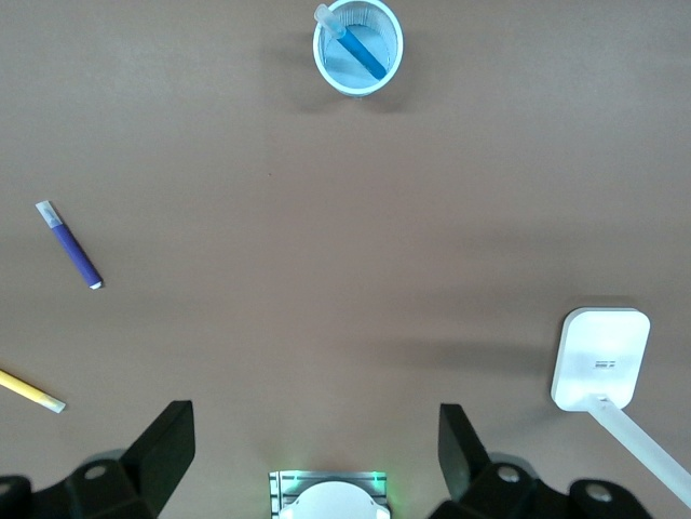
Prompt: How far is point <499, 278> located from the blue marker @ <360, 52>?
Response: Roughly 13.8 in.

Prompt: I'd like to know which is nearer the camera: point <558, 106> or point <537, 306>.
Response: Point <558, 106>.

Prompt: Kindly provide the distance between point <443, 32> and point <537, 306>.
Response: Roughly 15.4 in.

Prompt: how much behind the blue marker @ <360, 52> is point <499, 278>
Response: Roughly 5.6 in.

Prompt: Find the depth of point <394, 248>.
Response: Roughly 22.7 in.

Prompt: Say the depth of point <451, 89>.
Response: Roughly 20.3 in.

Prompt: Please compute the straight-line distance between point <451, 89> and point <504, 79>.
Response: Roughly 2.6 in.

